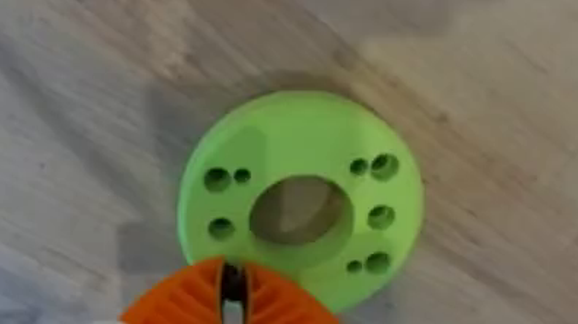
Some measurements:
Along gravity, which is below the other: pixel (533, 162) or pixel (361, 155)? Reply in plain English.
The one that's lower is pixel (533, 162).
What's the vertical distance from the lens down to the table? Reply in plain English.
The camera is 19.0 centimeters above the table.
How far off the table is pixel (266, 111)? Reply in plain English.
Measured up from the table, pixel (266, 111) is at 1.7 centimeters.
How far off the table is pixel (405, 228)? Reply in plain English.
Pixel (405, 228) is 1.9 centimeters above the table.
